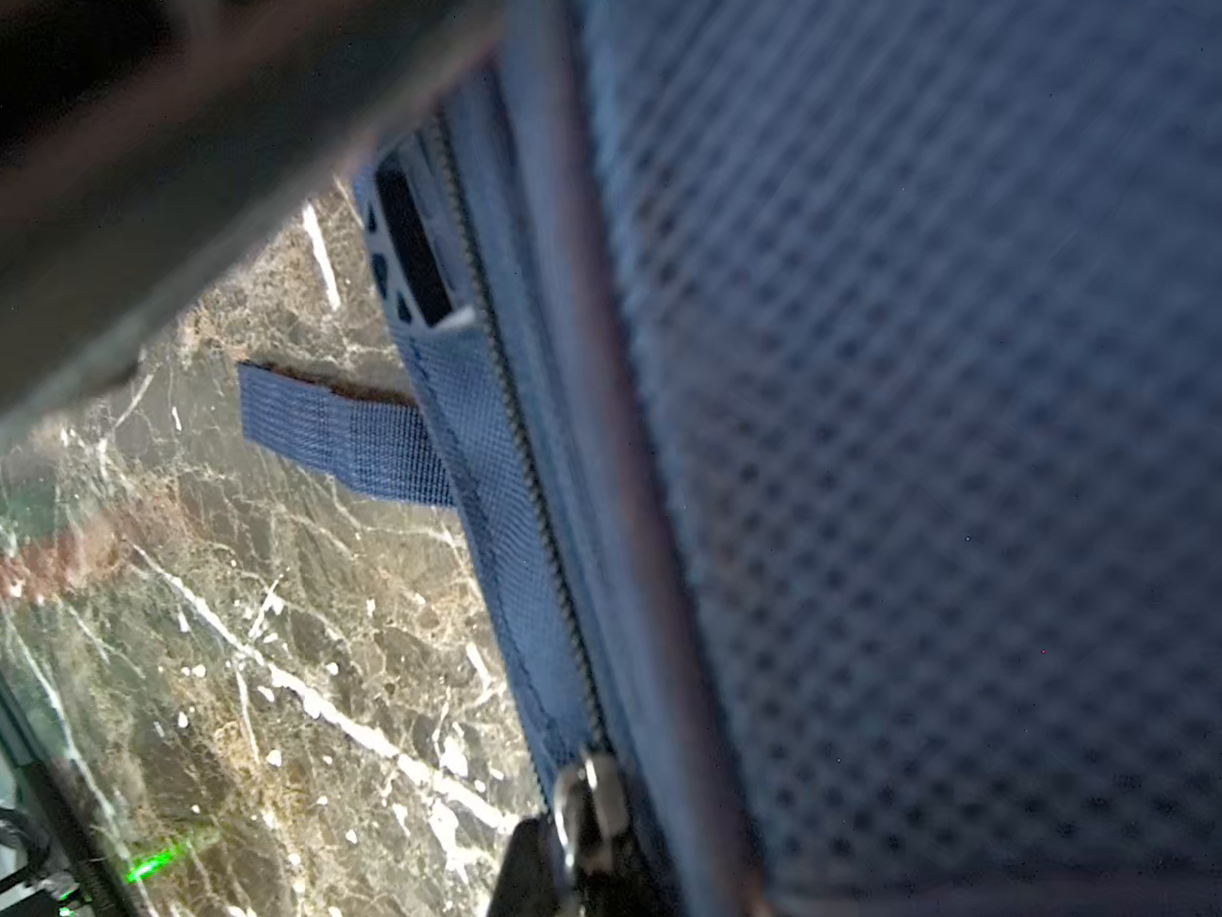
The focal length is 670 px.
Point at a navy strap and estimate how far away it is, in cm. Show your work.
Pixel: (359, 439)
Endpoints: (336, 477), (354, 396)
Span in pixels = sqrt((354 - 336)^2 + (477 - 396)^2) = 83 px
Actual span: about 2.4 cm
Depth = focal length * actual span / span in pixels = 670 * 2.4 / 83 = 19.4 cm
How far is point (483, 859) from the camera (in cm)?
18.8
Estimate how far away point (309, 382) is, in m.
0.206
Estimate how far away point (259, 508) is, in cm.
23.6
